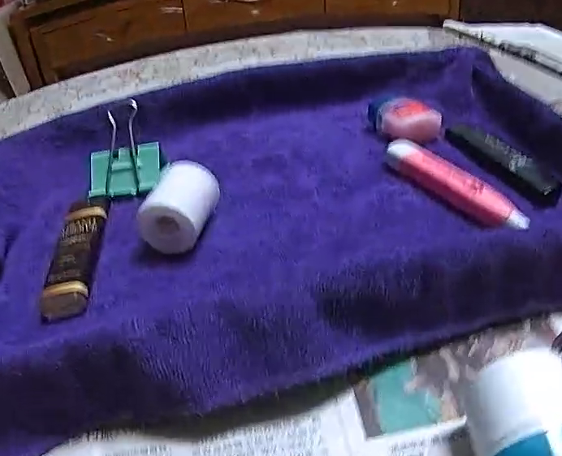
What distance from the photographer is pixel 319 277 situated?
153mm

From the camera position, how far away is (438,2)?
2015mm

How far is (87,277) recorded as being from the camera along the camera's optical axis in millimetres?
207

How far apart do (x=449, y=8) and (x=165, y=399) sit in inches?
91.22

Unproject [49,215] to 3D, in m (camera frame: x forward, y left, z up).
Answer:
(0.263, 0.130, 0.014)

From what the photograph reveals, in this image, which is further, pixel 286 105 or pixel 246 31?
pixel 246 31

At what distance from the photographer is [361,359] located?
15.6cm

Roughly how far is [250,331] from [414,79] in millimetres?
259

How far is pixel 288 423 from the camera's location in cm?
15.2

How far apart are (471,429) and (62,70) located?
7.038 feet

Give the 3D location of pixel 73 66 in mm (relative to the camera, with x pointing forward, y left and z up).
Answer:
(1896, 838, 725)

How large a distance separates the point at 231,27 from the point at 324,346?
201.8 centimetres

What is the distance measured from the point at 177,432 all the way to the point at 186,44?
2.028 metres

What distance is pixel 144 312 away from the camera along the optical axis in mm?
146

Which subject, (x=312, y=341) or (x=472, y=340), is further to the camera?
(x=472, y=340)

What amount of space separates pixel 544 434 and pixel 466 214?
0.457 ft

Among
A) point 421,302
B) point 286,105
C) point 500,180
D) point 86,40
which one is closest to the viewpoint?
point 421,302

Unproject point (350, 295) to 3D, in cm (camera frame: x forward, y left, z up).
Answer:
(15.4, -2.2, -2.1)

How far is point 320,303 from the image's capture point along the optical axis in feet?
0.499

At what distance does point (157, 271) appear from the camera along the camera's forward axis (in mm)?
214

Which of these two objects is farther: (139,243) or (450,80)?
(450,80)

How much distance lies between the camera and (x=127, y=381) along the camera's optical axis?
0.468 feet

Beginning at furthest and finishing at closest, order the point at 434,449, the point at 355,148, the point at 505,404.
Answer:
1. the point at 355,148
2. the point at 434,449
3. the point at 505,404
